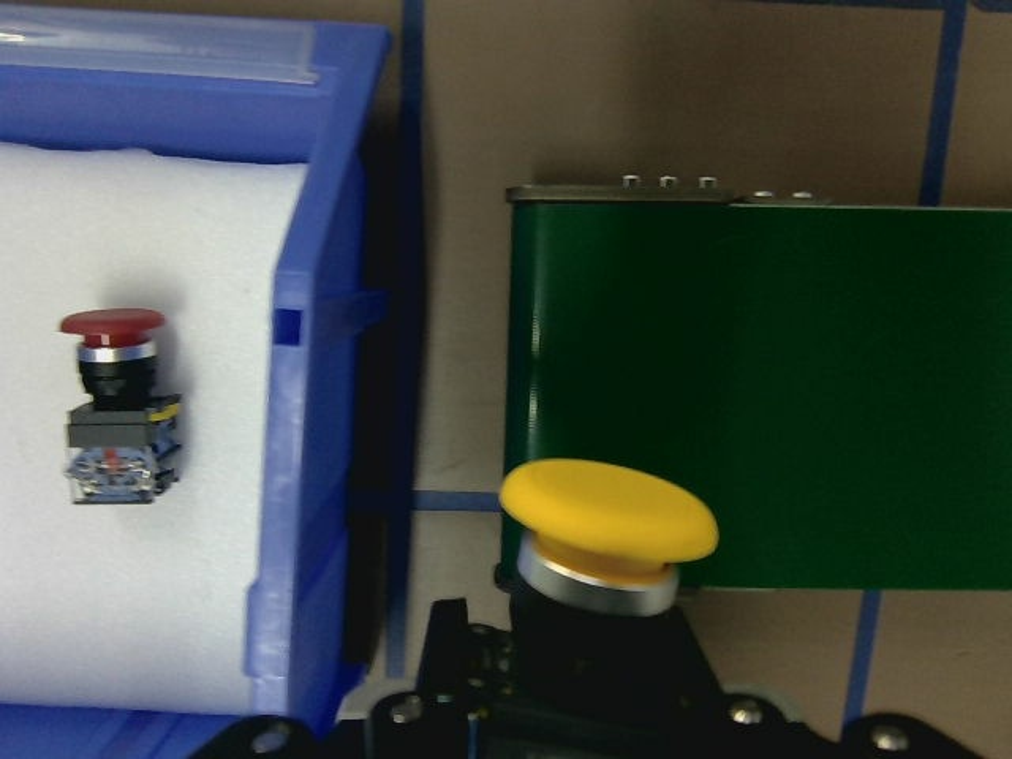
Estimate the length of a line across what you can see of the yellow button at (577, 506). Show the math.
True span ≈ 4.7 cm
Edge pixels: (503, 482), (710, 551)
Span in the image = sqrt((710 - 503)^2 + (551 - 482)^2) = 218 px
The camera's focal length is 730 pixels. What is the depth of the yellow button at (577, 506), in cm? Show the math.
Depth = focal length * true span / span in the image = 730 * 4.7 / 218 = 15.7 cm
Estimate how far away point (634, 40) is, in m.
0.31
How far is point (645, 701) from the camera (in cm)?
12.8
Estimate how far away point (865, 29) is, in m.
0.31
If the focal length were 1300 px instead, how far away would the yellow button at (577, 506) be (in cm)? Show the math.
Depth = focal length * true span / span in the image = 1300 * 4.7 / 218 = 28.0 cm
